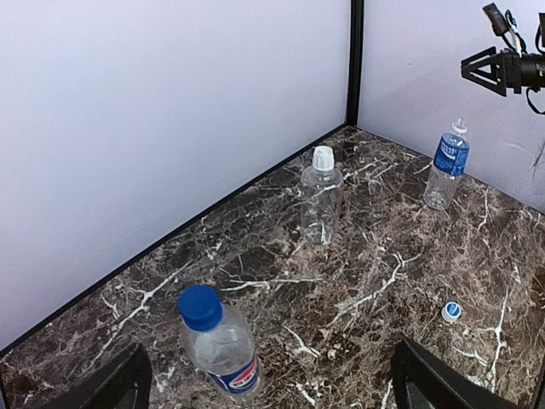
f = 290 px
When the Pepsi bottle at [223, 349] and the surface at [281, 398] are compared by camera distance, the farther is the surface at [281, 398].
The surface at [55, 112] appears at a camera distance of 33.7 cm.
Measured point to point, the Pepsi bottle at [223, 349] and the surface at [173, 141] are 40.4 cm apart.
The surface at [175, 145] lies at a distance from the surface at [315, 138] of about 45.9 cm.
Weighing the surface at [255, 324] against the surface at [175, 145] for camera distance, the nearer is the surface at [255, 324].
